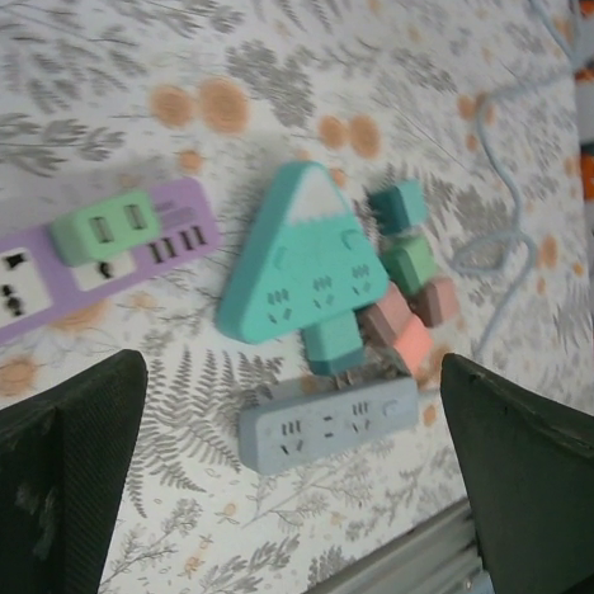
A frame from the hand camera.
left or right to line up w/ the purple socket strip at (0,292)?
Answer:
left
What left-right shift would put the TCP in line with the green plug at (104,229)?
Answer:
left 8.8 cm
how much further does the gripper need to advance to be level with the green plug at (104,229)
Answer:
9.1 cm
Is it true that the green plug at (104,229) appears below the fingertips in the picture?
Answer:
no
